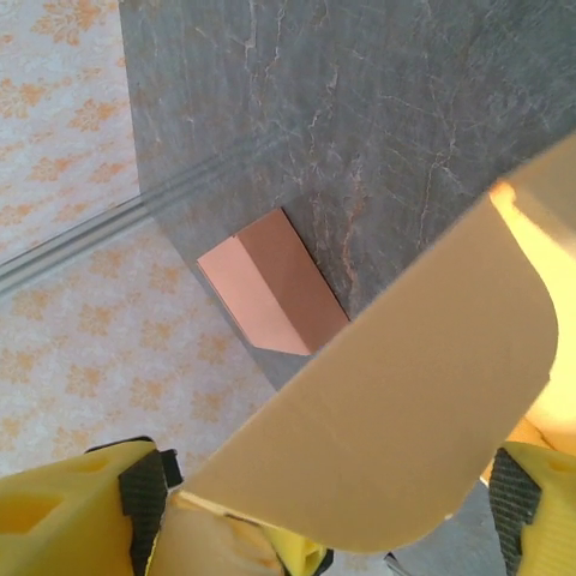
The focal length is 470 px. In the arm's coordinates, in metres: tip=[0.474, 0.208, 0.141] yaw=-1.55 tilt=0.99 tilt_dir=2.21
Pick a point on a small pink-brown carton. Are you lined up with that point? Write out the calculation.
Small pink-brown carton: pixel (274, 292)
Where the gripper would land, going straight down: (330, 456)
Error right in the image ≈ -0.146 m
Error up in the image ≈ -0.172 m (measured parallel to the ground, though from here the point appears above the landing spot)
Image right, in the arm's axes = (cos(yaw), sin(yaw)) = (cos(-1.55), sin(-1.55)) = (0.021, -1.000)
Image up, in the arm's axes = (-sin(yaw), cos(yaw)) = (1.000, 0.021)
Move = error right × image right + error up × image up = -0.146 × (0.021, -1.000) + (-0.172) × (1.000, 0.021) = (-0.175, 0.142) m
Goal = tip + move = (0.474, 0.208) + (-0.175, 0.142) = (0.299, 0.350) m
Length of the move = √((-0.175)² + 0.142²) = 0.225 m
Lined up (within 0.02 m)? 0.225 ≥ 0.02, so no
